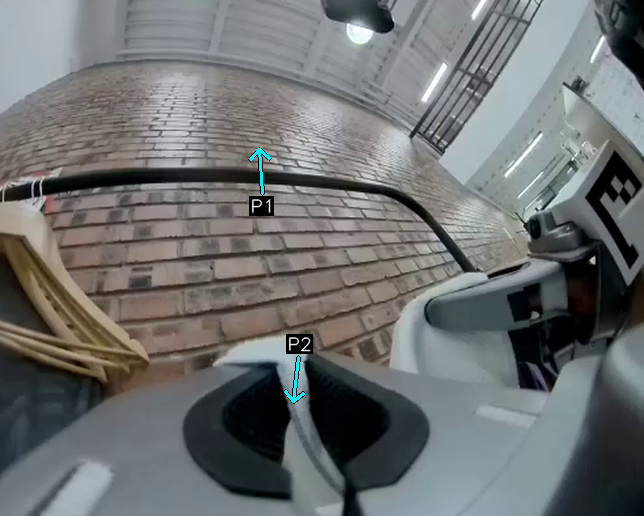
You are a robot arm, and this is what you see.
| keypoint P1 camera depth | 74.6 cm |
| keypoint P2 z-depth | 9.3 cm |
